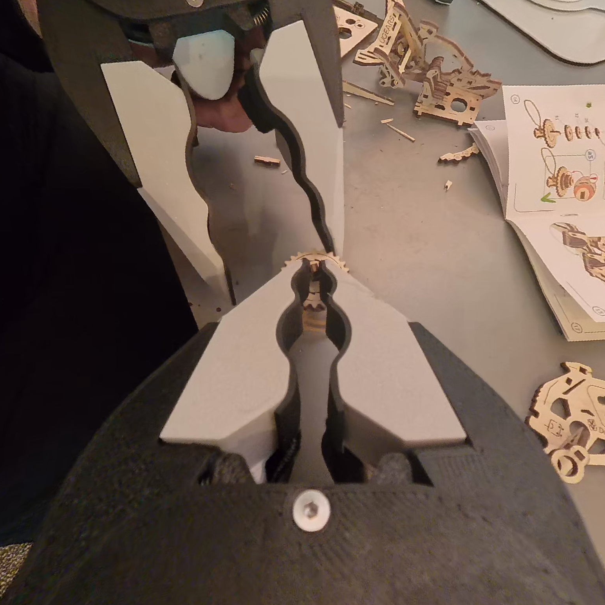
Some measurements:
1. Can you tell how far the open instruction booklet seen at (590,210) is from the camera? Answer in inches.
About 8 inches.
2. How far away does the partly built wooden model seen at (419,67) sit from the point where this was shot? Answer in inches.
About 10 inches.
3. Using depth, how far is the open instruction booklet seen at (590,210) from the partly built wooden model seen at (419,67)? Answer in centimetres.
About 17 centimetres.
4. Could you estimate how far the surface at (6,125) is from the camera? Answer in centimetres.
About 20 centimetres.
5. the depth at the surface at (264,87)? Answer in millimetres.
About 123 millimetres.
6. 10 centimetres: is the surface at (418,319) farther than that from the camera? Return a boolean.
True
